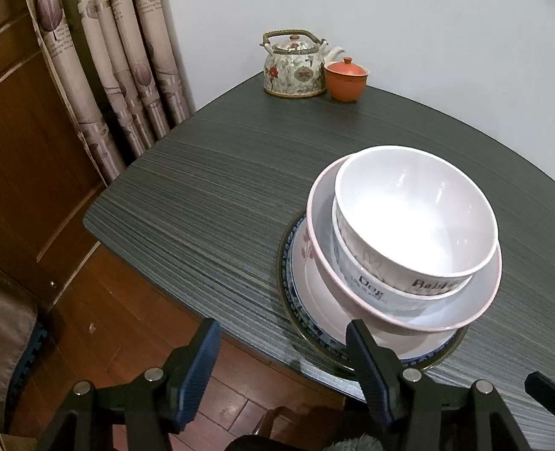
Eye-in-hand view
### I'm trying to tell which is farther from the camera, the dark-rimmed bottom plate at [440, 353] or the orange lidded cup at [346, 80].
The orange lidded cup

### I want to know how far the floral plate at [312, 282] is from the camera.
19.2 cm

### Tell me the distance from the viewpoint to the dark striped desk at [210, 197].
30.9 cm

### What's the distance from my viewpoint to the surface at [492, 242]?
12.4 cm

### Say which is nearer to the lens: the blue-patterned plate at [287, 274] or the surface at [209, 86].
The blue-patterned plate at [287, 274]

### how far away is the surface at [100, 233] from the camera in this shot
28.7 cm

### Estimate depth: the floral teapot at [293, 68].
42.5 cm

### Would you say the curtain at [117, 66] sits under 100 cm away from the camera? Write 1 for yes and 0 for no.
1

